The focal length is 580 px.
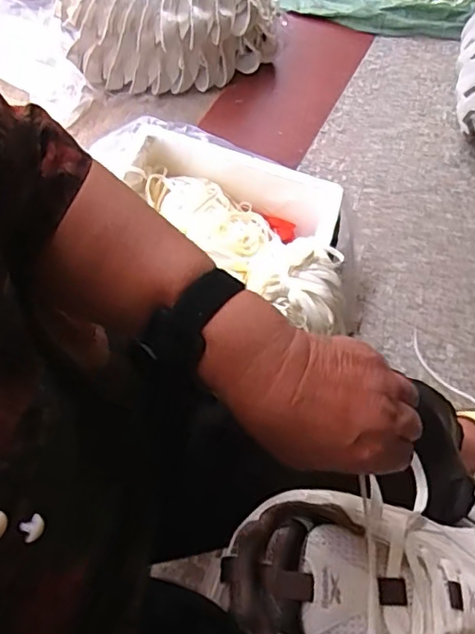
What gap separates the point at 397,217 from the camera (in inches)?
41.75

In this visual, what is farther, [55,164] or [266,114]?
[266,114]

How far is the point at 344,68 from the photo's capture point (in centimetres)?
121.2

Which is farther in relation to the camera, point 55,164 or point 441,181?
point 441,181

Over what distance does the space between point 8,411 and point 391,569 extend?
0.272 meters

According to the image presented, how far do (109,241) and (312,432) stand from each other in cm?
15.4

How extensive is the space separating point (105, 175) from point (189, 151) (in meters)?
0.576

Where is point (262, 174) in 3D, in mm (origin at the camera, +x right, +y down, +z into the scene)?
(38, -225, 888)

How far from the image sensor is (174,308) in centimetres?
32.2

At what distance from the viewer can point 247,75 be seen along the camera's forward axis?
1173 millimetres

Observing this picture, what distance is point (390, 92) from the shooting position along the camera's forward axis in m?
1.192

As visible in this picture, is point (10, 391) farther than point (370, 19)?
No

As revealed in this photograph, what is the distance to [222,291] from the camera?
33.4cm

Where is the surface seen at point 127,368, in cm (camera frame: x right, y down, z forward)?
(-7.8, 3.5, 41.4)

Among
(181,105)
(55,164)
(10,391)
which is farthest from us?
(181,105)

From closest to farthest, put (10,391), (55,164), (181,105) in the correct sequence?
(10,391)
(55,164)
(181,105)

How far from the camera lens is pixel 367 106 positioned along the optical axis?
3.857 feet

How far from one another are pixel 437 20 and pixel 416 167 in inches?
17.51

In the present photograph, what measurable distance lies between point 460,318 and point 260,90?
1.994 ft

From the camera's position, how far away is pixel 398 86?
1.197m

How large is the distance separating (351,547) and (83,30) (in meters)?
1.061

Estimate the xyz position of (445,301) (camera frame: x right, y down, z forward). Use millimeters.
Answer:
(354, -29, 993)

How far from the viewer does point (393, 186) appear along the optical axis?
108.9cm
